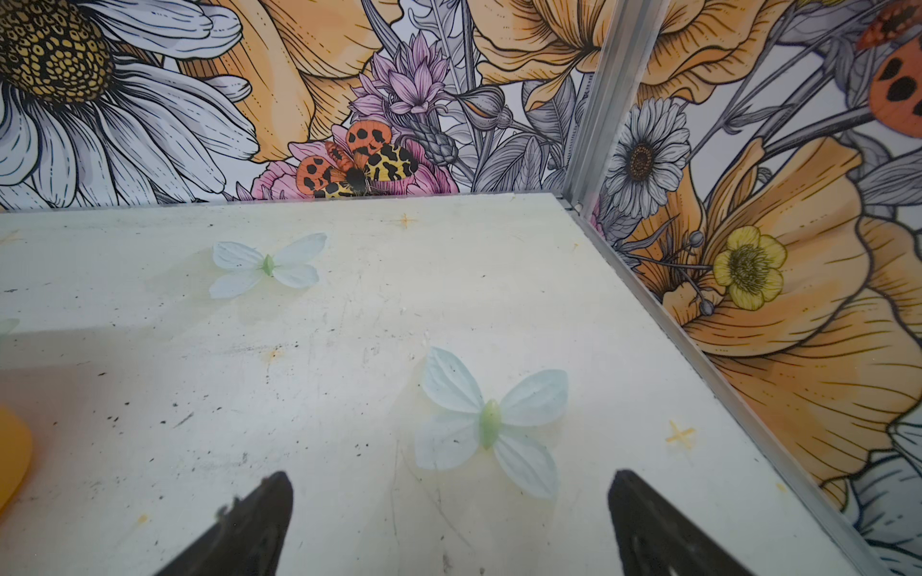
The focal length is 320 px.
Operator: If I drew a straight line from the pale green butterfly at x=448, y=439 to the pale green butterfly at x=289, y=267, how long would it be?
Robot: 8.2 inches.
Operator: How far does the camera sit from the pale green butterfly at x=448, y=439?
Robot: 7.8 inches.
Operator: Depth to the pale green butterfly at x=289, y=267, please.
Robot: 11.8 inches.
